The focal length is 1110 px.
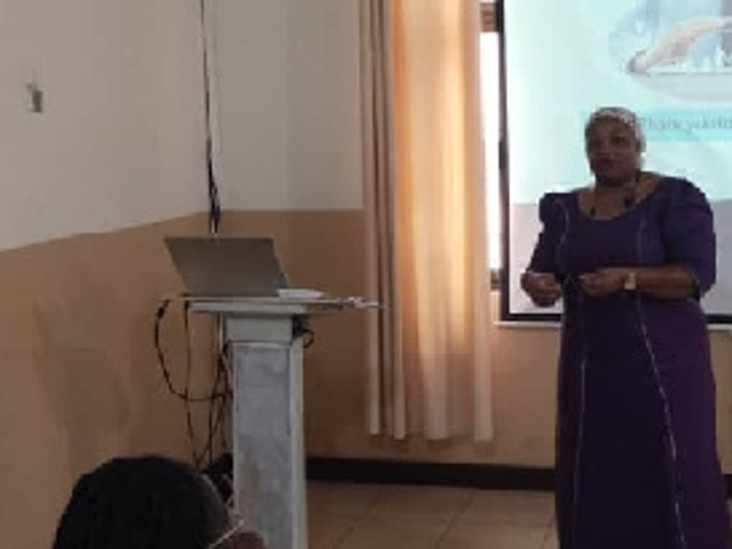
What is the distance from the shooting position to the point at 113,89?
156 inches

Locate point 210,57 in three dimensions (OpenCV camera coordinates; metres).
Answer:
(-0.63, -0.90, 4.65)

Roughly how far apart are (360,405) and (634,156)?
7.04ft

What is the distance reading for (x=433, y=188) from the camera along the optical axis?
427cm

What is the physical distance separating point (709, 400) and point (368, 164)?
182cm

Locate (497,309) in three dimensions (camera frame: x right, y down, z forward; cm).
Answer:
(53, 14, 442)

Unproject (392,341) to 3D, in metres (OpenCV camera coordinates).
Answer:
(0.11, 0.26, 4.35)

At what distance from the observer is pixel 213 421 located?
15.3ft

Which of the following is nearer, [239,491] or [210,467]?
[239,491]

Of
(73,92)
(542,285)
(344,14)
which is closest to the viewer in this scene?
(542,285)

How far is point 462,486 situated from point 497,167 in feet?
4.35

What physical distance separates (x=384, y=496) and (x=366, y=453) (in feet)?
0.75

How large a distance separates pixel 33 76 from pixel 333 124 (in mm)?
1364

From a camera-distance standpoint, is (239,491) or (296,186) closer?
(239,491)

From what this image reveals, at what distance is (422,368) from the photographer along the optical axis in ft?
14.3

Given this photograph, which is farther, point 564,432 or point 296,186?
point 296,186

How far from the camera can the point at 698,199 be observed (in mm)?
2844

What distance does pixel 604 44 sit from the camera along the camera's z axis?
4150 millimetres

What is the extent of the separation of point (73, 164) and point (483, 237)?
1487 millimetres

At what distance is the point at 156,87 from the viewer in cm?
427

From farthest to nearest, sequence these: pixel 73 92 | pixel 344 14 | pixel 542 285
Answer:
pixel 344 14 → pixel 73 92 → pixel 542 285

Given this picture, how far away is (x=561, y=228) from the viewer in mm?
3011

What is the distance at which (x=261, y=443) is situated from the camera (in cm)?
316
